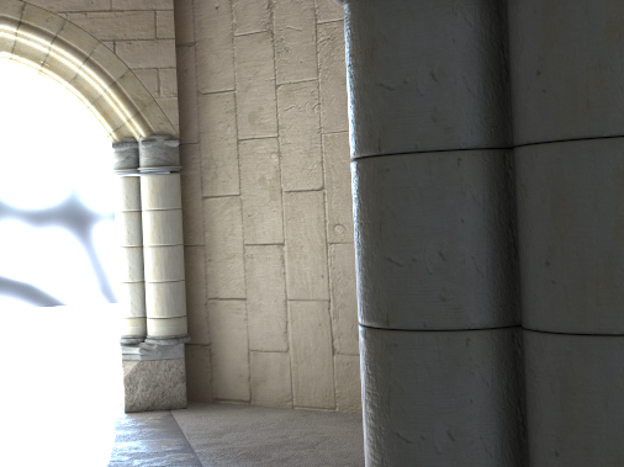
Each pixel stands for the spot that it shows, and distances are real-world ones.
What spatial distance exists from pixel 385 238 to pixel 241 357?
5697mm

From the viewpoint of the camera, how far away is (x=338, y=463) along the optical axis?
534 cm

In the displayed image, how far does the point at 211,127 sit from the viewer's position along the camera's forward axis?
7.13m

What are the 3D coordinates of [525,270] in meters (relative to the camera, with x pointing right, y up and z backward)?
(0.27, -0.05, -1.40)

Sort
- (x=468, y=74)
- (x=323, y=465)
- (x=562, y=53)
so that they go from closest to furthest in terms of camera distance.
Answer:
(x=562, y=53) < (x=468, y=74) < (x=323, y=465)

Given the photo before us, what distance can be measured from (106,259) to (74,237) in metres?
0.31

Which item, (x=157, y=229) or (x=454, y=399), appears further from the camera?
(x=157, y=229)

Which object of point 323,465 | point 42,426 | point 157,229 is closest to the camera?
point 323,465

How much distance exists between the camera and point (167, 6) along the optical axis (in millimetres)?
6978

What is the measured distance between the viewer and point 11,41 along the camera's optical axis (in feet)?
22.6

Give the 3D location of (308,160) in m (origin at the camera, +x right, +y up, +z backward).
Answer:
(-0.02, 0.45, -6.76)

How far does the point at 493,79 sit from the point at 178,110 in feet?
19.6

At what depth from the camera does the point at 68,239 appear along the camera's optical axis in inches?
341

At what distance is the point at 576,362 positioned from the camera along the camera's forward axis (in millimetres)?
1337

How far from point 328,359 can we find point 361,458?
136cm

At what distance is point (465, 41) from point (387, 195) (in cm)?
22

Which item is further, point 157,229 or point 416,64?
point 157,229

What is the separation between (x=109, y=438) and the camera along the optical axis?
6131 mm

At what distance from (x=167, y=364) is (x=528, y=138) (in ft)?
19.0

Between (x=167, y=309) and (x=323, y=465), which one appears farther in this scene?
(x=167, y=309)

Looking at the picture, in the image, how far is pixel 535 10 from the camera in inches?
53.3

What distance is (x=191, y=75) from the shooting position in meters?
7.20

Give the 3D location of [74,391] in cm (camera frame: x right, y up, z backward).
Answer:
(-173, -115, -789)
